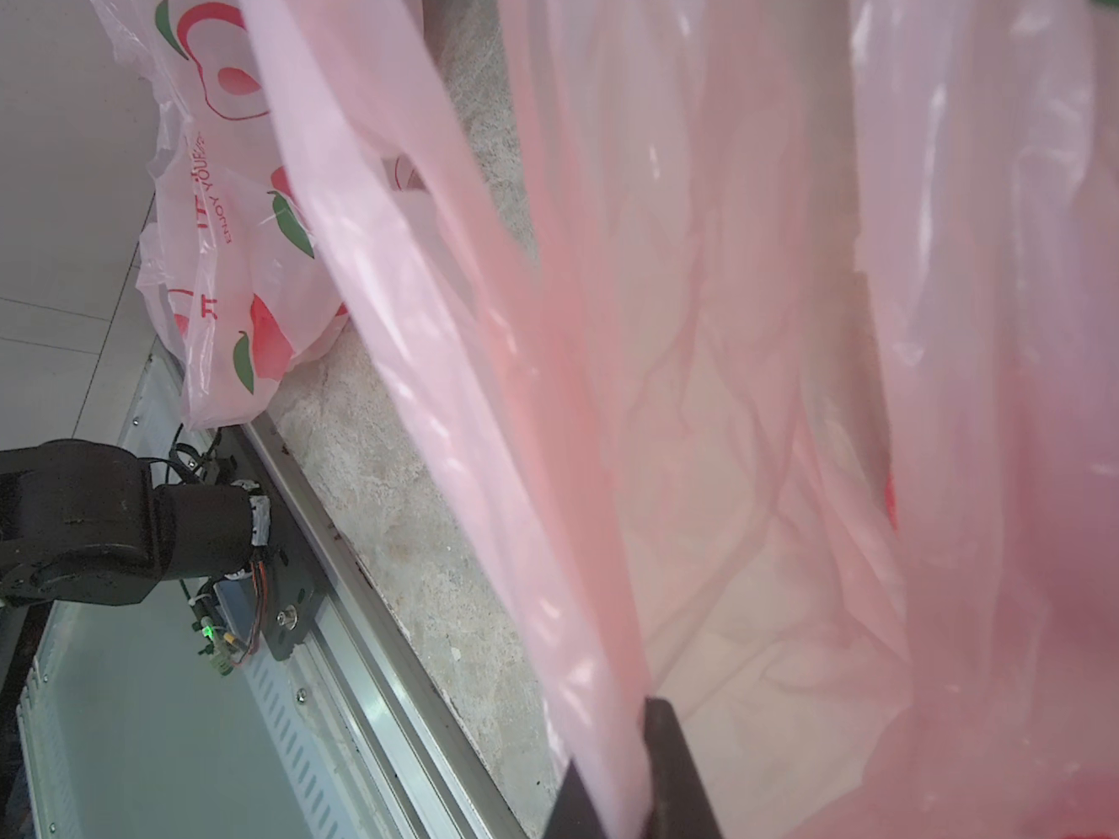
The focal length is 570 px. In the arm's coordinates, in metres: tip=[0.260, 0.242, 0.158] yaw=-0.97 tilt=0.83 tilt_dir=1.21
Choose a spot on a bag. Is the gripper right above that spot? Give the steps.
Bag: pixel (243, 304)
Spot straight below the gripper: (838, 607)
Error right in the image ≈ -0.328 m
Error up in the image ≈ 0.152 m
Image right, in the arm's axes = (cos(yaw), sin(yaw)) = (cos(-0.97), sin(-0.97)) = (0.565, -0.825)
Image up, in the arm's axes = (-sin(yaw), cos(yaw)) = (0.825, 0.565)
Move = error right × image right + error up × image up = -0.328 × (0.565, -0.825) + 0.152 × (0.825, 0.565) = (-0.060, 0.356) m
Target = tip + move = (0.260, 0.242) + (-0.060, 0.356) = (0.200, 0.598) m
Distance to move = √((-0.060)² + 0.356²) = 0.361 m
Lined up (within 0.02 m)? 0.361 ≥ 0.02, so no
